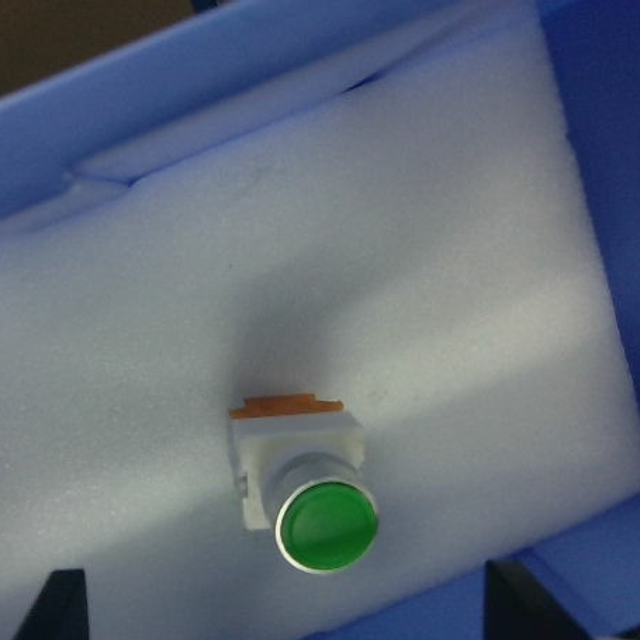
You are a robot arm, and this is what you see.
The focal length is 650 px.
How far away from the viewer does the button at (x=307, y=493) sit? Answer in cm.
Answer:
18.4
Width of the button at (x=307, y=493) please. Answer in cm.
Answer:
2.9
